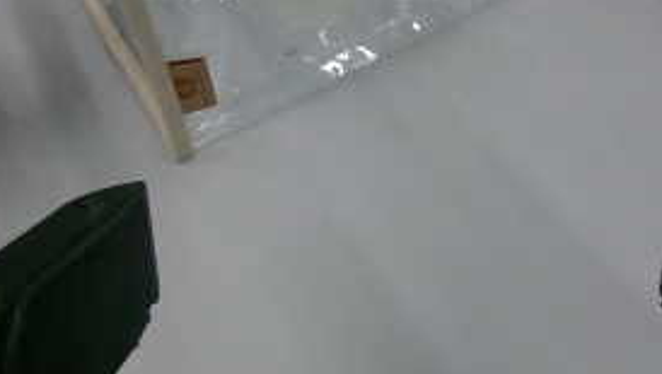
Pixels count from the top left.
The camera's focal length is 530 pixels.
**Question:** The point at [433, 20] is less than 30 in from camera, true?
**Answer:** yep

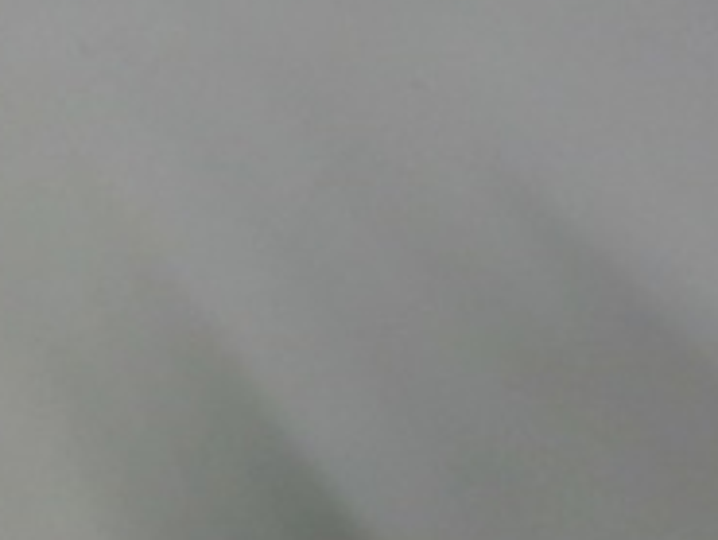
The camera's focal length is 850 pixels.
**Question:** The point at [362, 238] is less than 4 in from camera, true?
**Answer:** nope

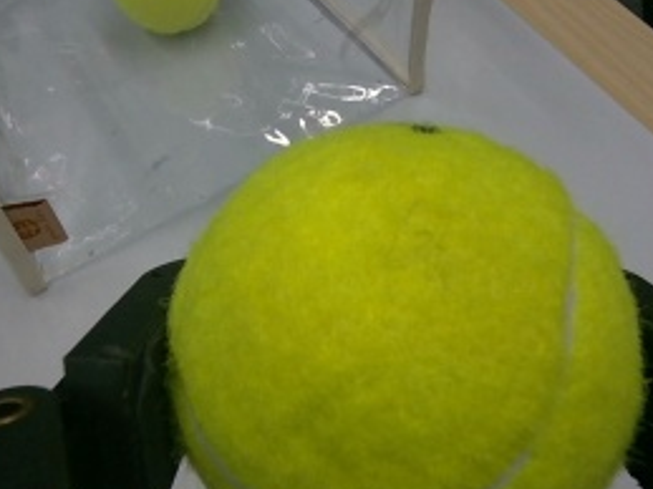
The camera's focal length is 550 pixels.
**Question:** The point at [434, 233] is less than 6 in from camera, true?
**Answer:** yep

